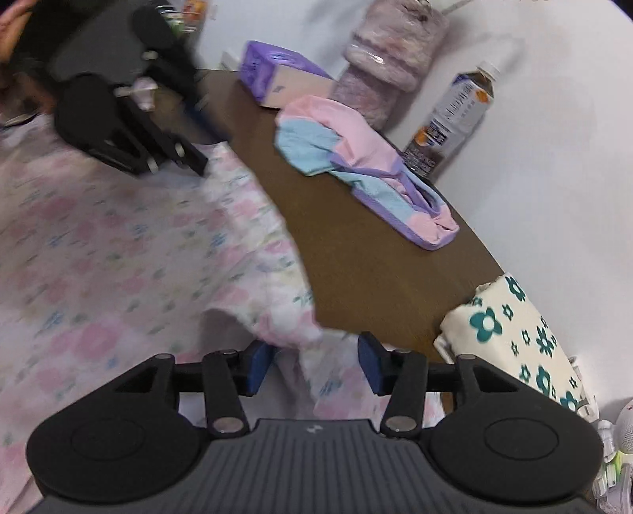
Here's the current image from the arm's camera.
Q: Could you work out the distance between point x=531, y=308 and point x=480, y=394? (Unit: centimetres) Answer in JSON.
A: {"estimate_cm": 23.1}
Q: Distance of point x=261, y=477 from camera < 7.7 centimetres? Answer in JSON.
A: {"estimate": true}
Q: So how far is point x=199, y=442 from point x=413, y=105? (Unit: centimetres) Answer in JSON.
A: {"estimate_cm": 53.3}
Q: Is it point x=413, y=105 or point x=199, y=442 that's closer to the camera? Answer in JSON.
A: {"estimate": "point x=199, y=442"}
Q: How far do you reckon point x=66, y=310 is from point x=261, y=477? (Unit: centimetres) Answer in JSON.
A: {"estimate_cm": 15.7}
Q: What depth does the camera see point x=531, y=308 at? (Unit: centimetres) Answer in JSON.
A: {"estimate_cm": 22.5}
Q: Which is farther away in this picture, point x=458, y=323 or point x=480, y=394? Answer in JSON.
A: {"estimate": "point x=458, y=323"}
